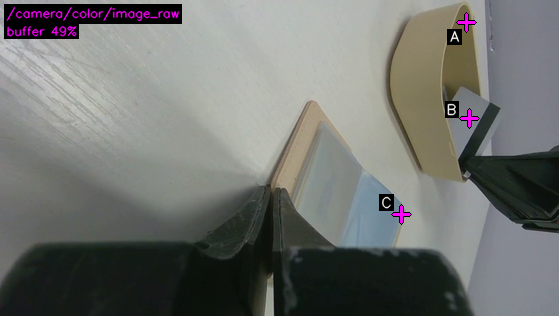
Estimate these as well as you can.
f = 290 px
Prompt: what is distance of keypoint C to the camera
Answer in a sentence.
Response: From where the picture was taken, keypoint C is about 29 cm away.

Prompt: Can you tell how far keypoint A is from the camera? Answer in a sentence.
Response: Seen from the camera, keypoint A lies at a depth of 25 cm.

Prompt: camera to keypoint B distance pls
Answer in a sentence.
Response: The distance between the lens and keypoint B is 30 cm.

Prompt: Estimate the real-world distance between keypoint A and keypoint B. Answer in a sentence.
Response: The segment joining keypoint A and keypoint B has a length of 10 cm.

